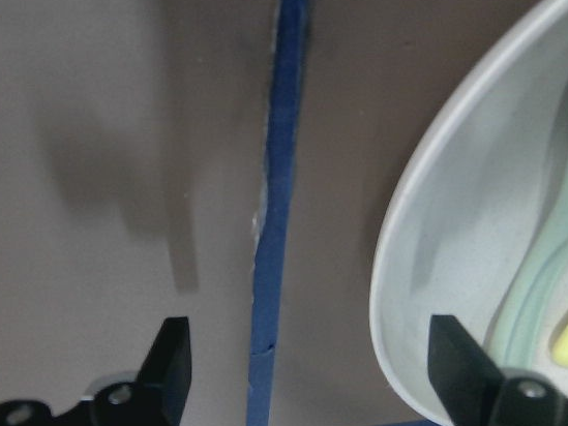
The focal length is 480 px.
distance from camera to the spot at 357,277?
approximately 6.8 in

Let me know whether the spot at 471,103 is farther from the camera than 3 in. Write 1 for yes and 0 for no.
1

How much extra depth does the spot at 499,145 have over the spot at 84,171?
approximately 0.8 in

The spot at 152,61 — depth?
approximately 4.7 in

